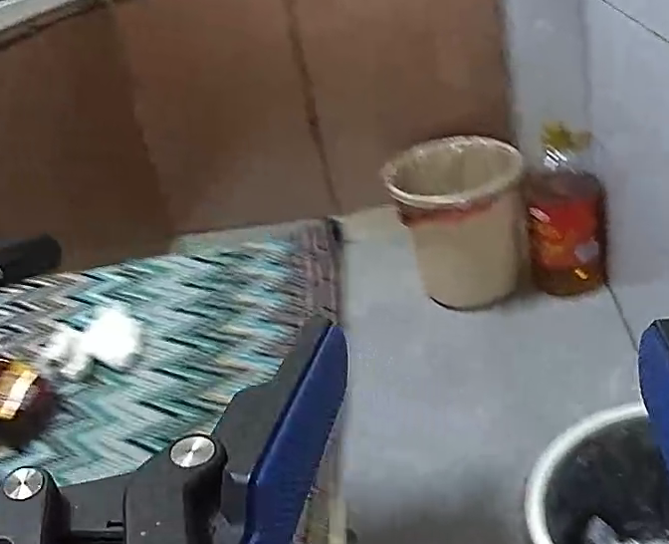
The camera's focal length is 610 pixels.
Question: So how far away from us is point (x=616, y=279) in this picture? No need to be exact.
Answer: about 110 cm

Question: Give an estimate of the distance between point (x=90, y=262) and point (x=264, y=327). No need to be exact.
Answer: about 82 cm

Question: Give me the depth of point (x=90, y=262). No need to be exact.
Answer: about 124 cm

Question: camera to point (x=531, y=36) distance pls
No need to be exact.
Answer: about 106 cm

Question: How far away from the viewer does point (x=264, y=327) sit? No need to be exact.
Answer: about 56 cm

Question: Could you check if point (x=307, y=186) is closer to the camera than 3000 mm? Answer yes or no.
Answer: yes

